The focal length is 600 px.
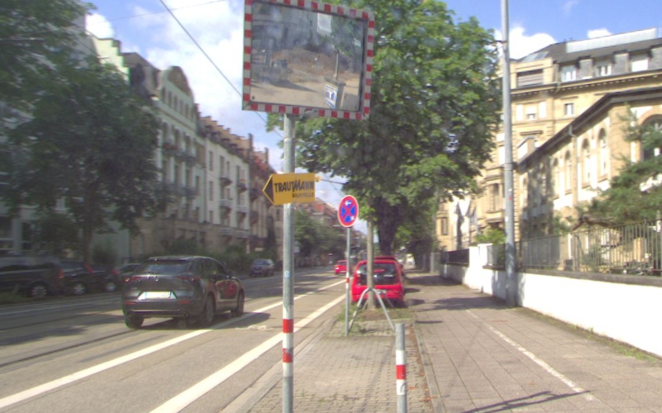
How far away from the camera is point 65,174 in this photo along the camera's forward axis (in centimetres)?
3153

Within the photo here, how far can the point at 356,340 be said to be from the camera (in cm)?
1027

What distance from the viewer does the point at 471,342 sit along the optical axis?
924 cm

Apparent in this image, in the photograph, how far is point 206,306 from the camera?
13078mm

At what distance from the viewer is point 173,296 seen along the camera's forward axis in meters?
12.3

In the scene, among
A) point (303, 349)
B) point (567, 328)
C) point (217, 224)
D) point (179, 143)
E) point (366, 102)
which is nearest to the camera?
point (366, 102)

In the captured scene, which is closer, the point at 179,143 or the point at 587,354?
the point at 587,354

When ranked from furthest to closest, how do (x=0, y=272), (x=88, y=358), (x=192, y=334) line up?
(x=0, y=272), (x=192, y=334), (x=88, y=358)

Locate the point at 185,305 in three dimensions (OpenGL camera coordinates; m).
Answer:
(-2.91, -1.94, -12.32)

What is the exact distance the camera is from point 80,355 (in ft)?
29.4

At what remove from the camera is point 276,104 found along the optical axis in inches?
159

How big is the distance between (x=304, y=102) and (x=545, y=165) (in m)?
35.9

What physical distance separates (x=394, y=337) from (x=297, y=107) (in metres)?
7.27

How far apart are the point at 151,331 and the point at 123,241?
42856 mm

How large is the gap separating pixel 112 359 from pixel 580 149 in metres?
27.0

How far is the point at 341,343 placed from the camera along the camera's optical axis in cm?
984

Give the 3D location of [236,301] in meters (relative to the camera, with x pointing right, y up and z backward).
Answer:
(-2.35, -2.32, -15.26)

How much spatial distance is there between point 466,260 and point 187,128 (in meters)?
43.6

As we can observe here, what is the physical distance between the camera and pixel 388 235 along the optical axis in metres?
32.8

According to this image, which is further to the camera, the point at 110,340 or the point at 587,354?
the point at 110,340

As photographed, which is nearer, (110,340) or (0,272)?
(110,340)

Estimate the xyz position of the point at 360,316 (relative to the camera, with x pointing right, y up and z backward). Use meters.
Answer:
(0.72, -2.50, -14.06)

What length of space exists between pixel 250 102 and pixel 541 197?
36.8 meters
